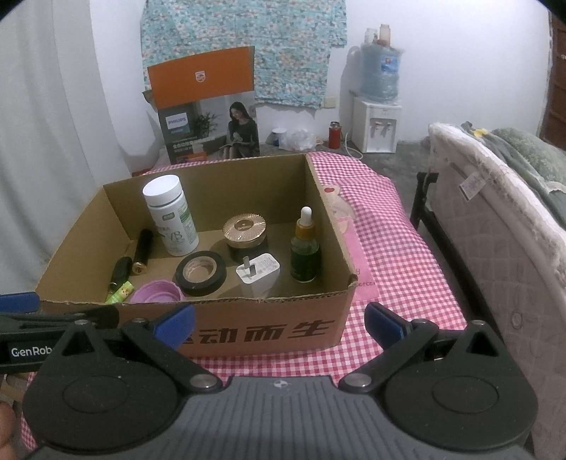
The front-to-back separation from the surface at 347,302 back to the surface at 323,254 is 3.3 inches.
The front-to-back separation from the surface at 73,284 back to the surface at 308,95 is 51.6 inches.
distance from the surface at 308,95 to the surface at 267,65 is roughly 13.3 inches
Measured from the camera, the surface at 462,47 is 46.8 inches away.
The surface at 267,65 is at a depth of 55.6 inches.
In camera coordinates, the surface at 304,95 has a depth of 61.1 inches.
